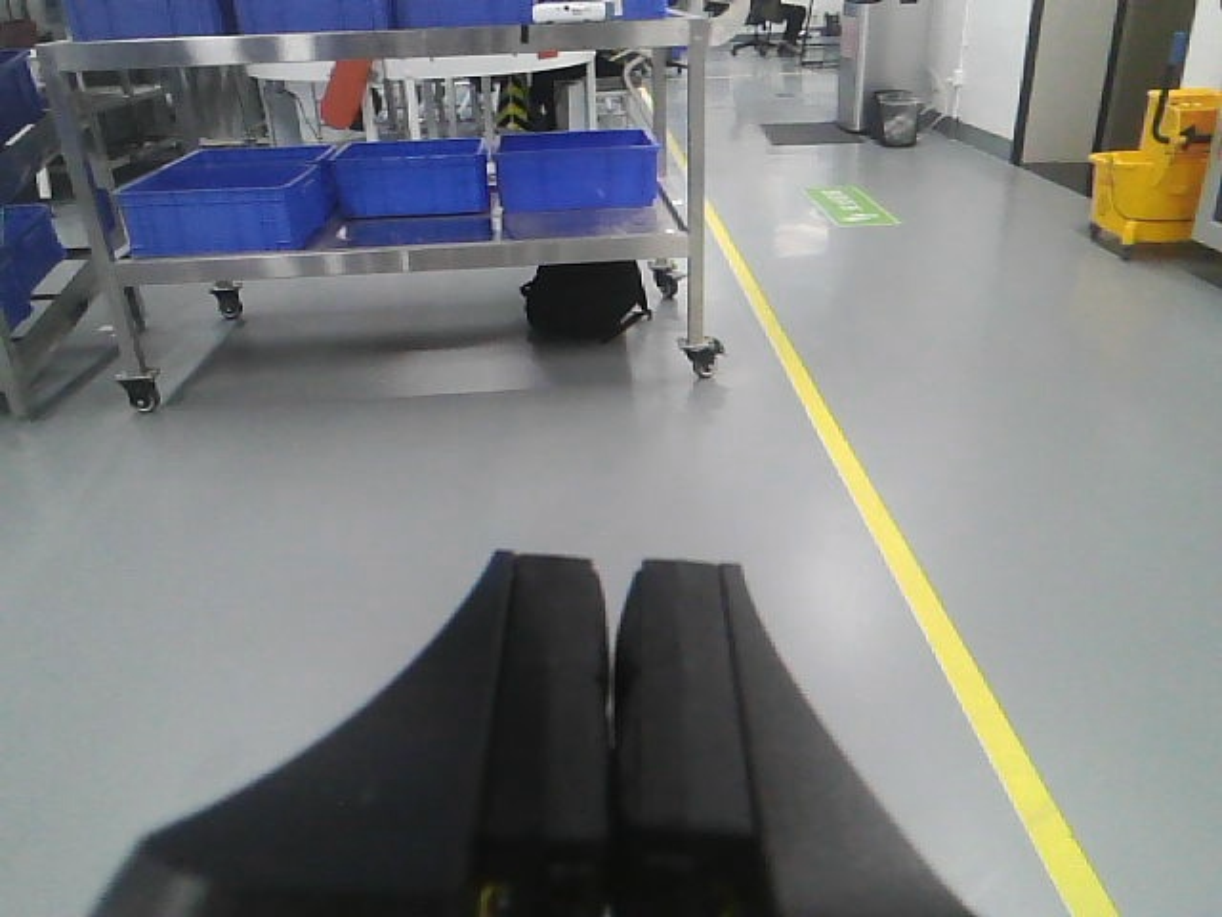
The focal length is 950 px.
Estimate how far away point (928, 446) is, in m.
2.126
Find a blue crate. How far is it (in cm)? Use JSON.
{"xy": [569, 170], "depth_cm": 258.5}
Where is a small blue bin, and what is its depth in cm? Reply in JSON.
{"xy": [31, 249], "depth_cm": 262.4}
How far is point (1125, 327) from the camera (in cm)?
276.8
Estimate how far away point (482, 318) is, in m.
2.944
